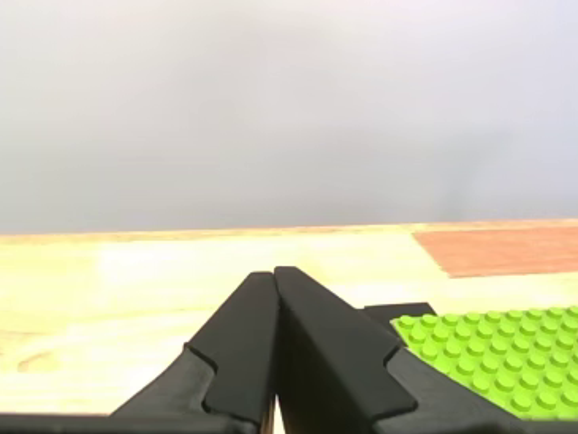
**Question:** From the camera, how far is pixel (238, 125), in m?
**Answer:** Roughly 1.044 meters.

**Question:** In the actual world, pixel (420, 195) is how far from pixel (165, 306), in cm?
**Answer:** Roughly 85.9 centimeters.

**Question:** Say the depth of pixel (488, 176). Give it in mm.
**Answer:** Roughly 1225 millimeters.

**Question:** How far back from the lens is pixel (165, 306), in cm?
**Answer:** Roughly 41.9 centimeters.

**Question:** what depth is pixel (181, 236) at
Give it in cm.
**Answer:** Roughly 51.1 centimeters.

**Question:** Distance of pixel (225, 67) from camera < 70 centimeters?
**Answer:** Nope.

